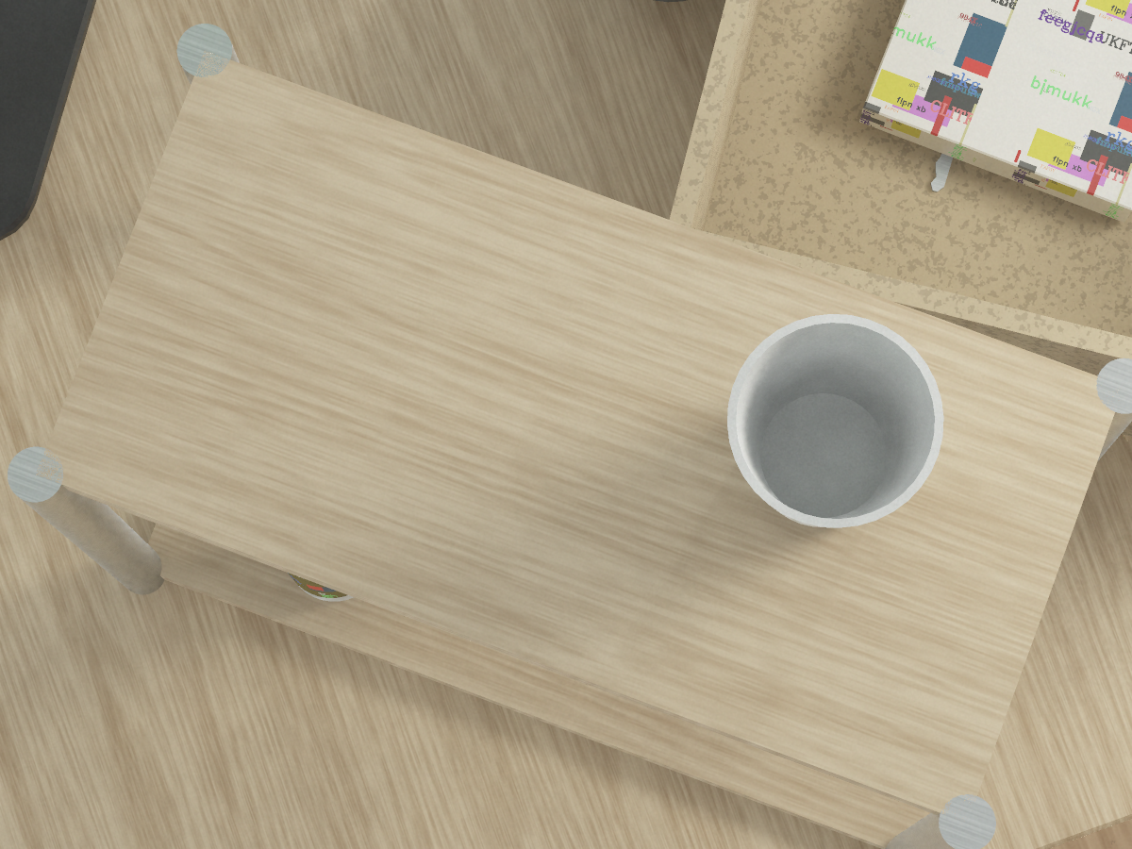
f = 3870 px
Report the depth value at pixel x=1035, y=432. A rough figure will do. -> 1.4 metres.
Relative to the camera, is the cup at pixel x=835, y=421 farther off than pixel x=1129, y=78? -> Nope.
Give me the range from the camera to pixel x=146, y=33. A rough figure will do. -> 1.7 metres.
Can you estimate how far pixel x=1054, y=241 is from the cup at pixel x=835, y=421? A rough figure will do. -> 0.4 metres.
